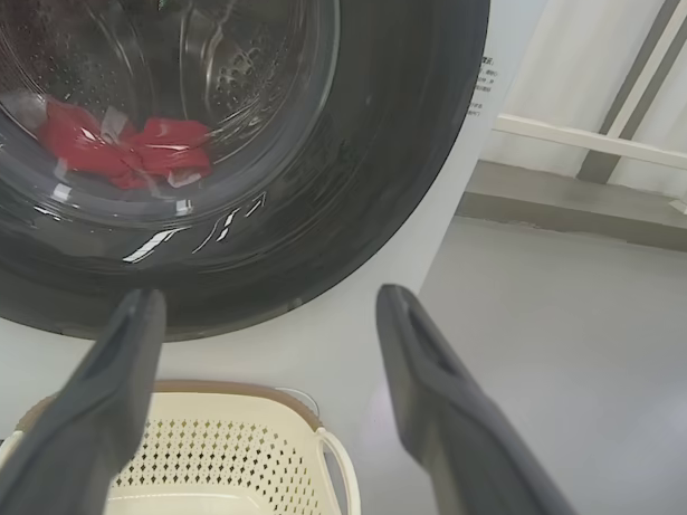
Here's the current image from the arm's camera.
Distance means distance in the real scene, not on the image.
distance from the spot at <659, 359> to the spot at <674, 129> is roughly 0.839 metres
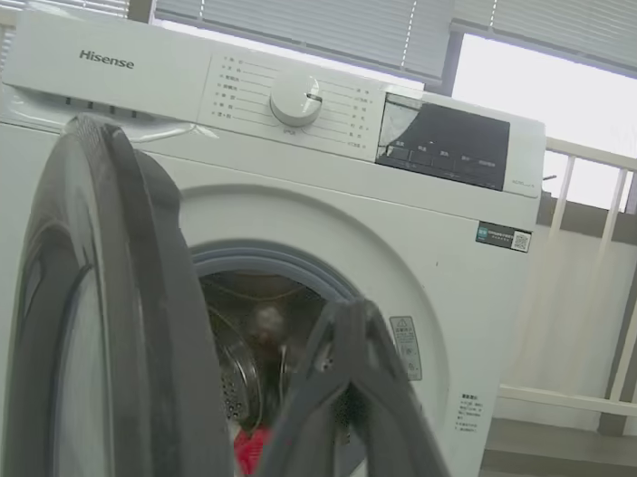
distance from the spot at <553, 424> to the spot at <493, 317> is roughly 1.450 metres
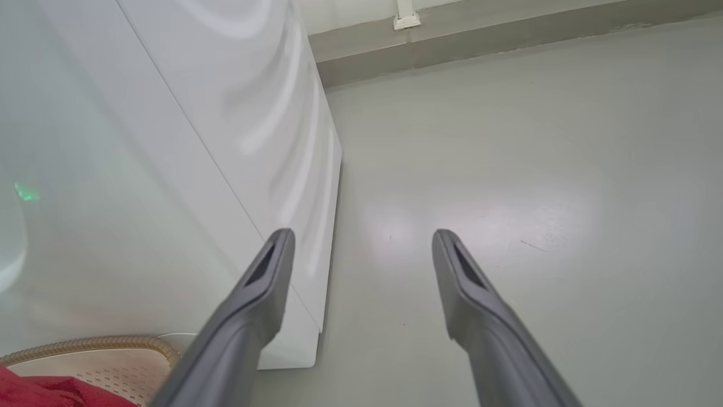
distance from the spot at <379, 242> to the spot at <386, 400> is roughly 0.240 metres
